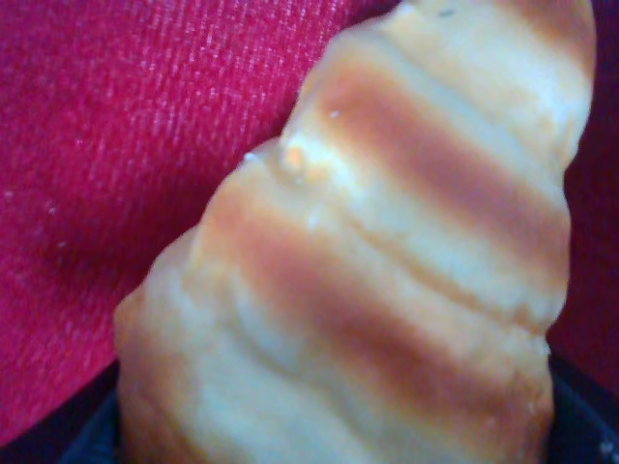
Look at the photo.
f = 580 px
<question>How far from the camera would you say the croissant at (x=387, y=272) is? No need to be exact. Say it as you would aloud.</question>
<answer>seventy-one millimetres</answer>
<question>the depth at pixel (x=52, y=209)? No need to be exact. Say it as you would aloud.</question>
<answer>one hundred twenty millimetres</answer>
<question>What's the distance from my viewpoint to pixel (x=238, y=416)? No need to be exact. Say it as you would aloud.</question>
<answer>sixty-nine millimetres</answer>
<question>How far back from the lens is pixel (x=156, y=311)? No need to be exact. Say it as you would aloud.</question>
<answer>seventy-nine millimetres</answer>
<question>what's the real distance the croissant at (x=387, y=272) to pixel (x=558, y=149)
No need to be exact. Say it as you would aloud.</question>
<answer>thirty-one millimetres</answer>
